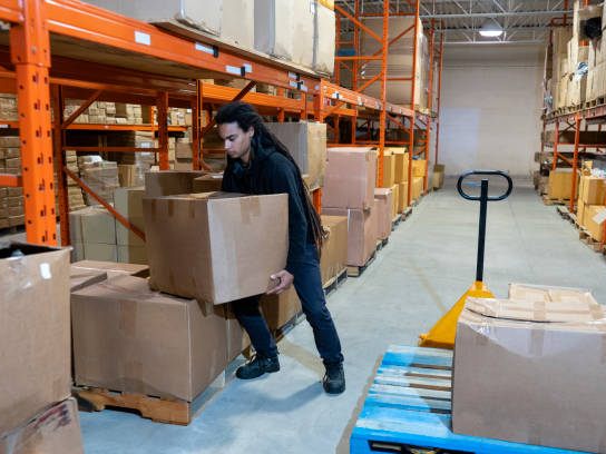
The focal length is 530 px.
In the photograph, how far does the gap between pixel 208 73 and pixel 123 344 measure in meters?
2.10

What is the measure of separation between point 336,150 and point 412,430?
399cm

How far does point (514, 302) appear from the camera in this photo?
8.18ft

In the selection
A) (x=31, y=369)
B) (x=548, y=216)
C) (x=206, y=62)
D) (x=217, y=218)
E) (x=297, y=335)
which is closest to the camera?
(x=31, y=369)

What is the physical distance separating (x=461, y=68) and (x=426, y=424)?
70.2 feet

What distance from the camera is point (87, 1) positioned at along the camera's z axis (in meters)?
2.64

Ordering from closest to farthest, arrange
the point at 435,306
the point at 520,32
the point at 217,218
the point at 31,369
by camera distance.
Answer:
1. the point at 31,369
2. the point at 217,218
3. the point at 435,306
4. the point at 520,32

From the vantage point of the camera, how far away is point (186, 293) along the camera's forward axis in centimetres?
274

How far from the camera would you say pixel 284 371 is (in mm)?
3587

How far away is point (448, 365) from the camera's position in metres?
3.04

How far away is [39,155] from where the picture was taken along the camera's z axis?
6.63ft

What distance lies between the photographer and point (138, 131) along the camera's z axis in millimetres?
10060

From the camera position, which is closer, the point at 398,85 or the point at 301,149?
the point at 301,149

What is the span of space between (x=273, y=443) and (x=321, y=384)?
0.70 metres

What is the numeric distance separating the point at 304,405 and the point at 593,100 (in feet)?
25.3

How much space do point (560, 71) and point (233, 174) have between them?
38.9ft

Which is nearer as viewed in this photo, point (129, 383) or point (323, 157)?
point (129, 383)

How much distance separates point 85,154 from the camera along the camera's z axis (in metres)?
10.6

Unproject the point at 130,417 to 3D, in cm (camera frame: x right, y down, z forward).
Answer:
(-97, 108, 301)

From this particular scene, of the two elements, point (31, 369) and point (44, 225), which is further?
point (44, 225)

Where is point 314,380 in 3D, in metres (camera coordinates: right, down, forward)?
(0.08, 1.00, 3.47)

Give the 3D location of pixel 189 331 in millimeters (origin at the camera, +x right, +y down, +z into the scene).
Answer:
(-593, 546, 2794)

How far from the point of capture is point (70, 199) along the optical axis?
9.03 m
